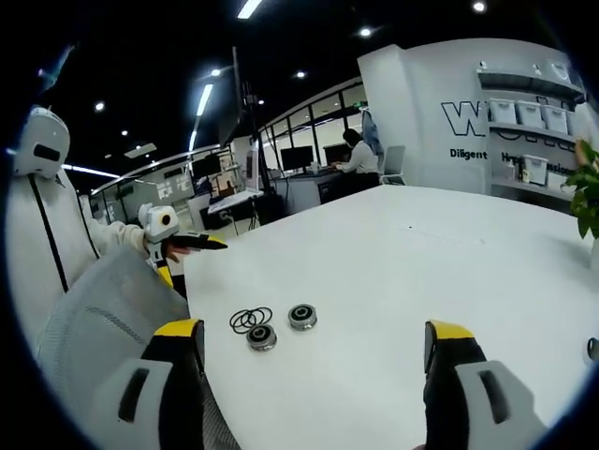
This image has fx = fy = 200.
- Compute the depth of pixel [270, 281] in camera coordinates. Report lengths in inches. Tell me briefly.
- Pixel [270, 281] appears at a camera distance of 15.7 in.
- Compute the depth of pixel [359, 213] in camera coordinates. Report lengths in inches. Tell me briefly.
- Pixel [359, 213] appears at a camera distance of 28.3 in.
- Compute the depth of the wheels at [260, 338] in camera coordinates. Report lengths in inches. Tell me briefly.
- The wheels at [260, 338] appears at a camera distance of 9.2 in.
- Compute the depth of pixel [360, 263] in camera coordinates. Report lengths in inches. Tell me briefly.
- Pixel [360, 263] appears at a camera distance of 15.9 in.
